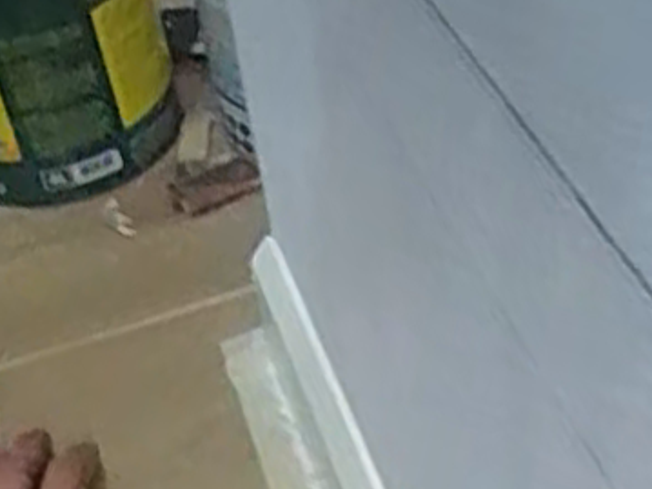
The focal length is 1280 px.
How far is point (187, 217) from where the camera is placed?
0.849m

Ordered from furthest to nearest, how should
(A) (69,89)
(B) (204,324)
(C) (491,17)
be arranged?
1. (A) (69,89)
2. (B) (204,324)
3. (C) (491,17)

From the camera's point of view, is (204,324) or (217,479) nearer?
(217,479)

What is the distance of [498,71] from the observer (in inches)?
8.76

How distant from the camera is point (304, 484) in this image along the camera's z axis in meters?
0.661

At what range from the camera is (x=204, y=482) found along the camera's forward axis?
668 mm

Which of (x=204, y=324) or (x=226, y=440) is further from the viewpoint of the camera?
(x=204, y=324)

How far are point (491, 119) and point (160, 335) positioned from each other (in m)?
0.531

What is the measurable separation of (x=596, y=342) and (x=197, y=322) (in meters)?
0.574

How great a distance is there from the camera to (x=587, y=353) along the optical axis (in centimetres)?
21.8

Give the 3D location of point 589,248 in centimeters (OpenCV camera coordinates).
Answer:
(4.2, 0.1, 20.4)

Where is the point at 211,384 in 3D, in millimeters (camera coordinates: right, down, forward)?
(-64, 78, 724)

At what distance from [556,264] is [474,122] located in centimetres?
4.6

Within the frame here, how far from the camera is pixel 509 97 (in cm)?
22.3

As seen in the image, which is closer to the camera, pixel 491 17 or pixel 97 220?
pixel 491 17

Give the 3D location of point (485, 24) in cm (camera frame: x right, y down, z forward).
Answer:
(2.7, -3.8, 21.7)

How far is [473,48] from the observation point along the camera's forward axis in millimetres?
233

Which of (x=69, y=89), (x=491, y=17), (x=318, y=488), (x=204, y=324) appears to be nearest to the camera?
(x=491, y=17)

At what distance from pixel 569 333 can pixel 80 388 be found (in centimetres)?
54.5

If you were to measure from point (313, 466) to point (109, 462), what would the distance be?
110 mm

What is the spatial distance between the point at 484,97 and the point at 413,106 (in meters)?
0.069

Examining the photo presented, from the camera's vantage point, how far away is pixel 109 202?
867mm

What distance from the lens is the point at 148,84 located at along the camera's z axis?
90.0 centimetres
